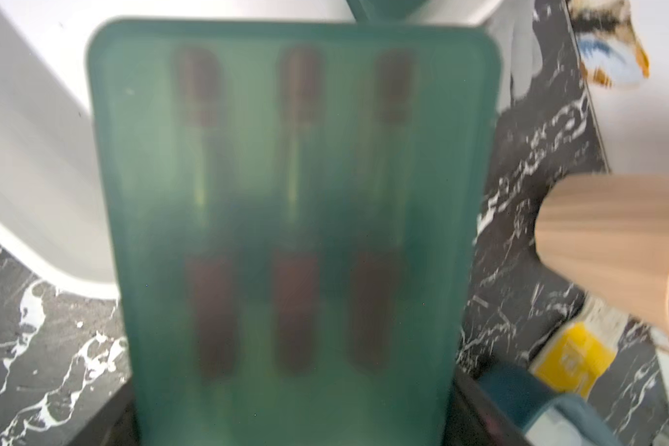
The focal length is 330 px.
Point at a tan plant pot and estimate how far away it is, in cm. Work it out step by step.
Location: (612, 223)
Edges: (644, 320), (652, 175)
Size in the image = sqrt((652 - 644)**2 + (320 - 175)**2) = 145 px
Actual size ~ 11.7 cm
Distance from the camera = focal length * actual size / size in the image = 330 * 11.7 / 145 = 26.6 cm
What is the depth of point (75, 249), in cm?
17.5
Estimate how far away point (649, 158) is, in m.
0.390
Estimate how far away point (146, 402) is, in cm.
7.2
